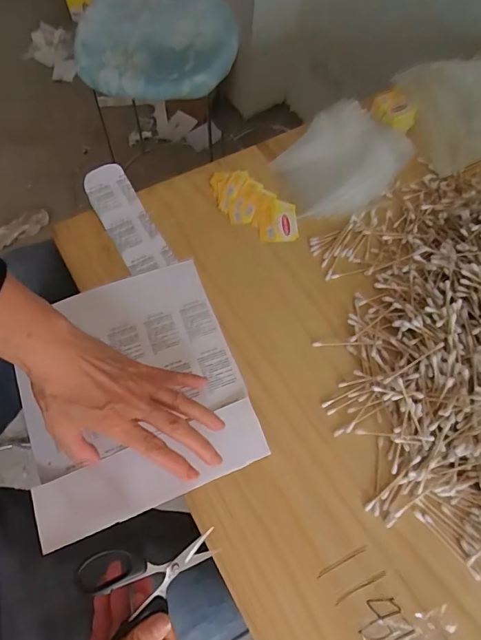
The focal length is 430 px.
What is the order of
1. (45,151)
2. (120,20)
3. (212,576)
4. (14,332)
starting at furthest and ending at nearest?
1. (45,151)
2. (120,20)
3. (212,576)
4. (14,332)

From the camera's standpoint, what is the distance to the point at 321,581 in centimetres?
36.9

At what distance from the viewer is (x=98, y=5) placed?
79.0cm

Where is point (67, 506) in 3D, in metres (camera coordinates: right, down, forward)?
(-0.155, 0.166, 0.385)

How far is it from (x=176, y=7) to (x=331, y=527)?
85.4 cm

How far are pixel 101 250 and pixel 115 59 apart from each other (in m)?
0.452

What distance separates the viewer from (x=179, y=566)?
349 millimetres

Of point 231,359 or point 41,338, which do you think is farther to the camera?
point 231,359

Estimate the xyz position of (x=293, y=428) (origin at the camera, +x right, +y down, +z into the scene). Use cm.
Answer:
(5.2, 10.7, 42.6)

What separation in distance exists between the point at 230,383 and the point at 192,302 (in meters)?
0.101

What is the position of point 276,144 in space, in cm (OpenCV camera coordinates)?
(4.9, -23.7, 58.1)

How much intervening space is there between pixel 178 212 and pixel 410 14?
0.970 metres

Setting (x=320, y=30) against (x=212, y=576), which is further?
(x=320, y=30)

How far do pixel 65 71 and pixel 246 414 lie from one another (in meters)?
1.301

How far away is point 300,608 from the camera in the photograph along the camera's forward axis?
14.26 inches

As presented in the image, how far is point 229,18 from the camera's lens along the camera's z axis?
2.540 ft

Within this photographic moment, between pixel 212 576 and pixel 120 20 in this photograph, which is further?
pixel 120 20

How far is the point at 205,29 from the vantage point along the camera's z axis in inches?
29.52

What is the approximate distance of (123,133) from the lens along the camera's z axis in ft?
3.878

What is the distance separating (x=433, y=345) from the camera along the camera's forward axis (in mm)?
434

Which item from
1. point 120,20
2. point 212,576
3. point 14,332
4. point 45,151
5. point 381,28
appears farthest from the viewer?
point 45,151

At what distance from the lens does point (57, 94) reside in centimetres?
126.7

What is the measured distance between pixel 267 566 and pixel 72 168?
1.059 metres
